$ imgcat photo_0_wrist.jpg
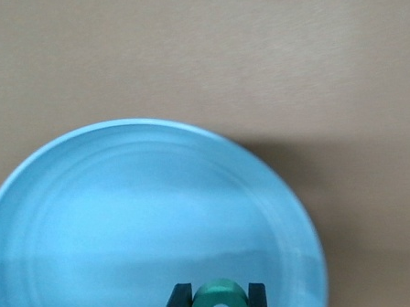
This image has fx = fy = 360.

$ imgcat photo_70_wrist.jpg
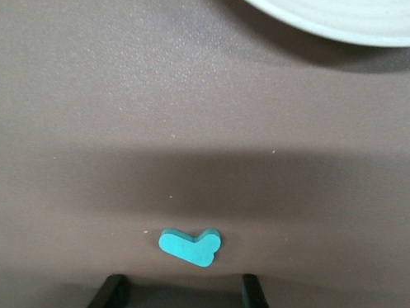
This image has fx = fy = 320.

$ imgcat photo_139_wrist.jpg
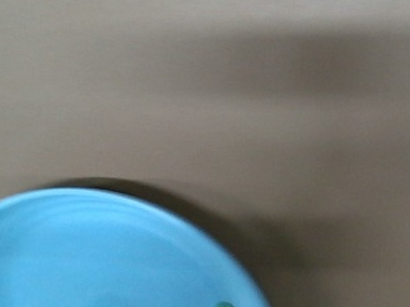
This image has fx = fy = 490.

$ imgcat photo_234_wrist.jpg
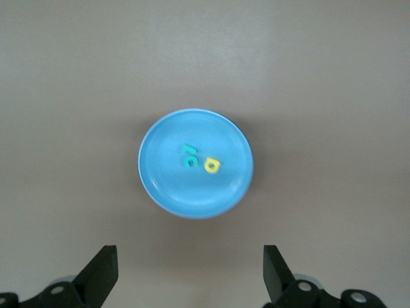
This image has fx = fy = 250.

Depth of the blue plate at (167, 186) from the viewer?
45.9 centimeters or so.
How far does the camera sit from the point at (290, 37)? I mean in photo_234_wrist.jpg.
39.4 centimeters, roughly.
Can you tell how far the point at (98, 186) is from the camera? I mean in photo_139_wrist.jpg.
The depth is 26.4 centimeters.
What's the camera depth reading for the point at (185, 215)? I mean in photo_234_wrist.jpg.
I'd say 45.9 centimeters.
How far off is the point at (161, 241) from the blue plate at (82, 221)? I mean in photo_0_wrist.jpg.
Around 4.9 centimeters.
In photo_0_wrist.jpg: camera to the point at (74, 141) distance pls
19.6 centimeters from the camera.
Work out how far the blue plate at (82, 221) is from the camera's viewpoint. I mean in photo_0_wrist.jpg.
Maybe 21.8 centimeters.
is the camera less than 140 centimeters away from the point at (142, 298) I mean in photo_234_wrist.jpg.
yes
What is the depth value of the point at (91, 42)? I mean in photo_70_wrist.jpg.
Roughly 13.6 centimeters from the viewpoint.
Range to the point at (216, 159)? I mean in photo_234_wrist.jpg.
Depth: 44.7 centimeters.
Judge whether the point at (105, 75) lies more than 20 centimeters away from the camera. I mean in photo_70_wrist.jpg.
no
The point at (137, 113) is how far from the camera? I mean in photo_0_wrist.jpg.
I'd estimate 21.1 centimeters.
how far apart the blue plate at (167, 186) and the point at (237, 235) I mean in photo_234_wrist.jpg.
I'd say 17.4 centimeters.
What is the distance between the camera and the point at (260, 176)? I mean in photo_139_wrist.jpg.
About 24.1 centimeters.
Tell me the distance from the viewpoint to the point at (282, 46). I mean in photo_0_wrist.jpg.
It's about 19.6 centimeters away.
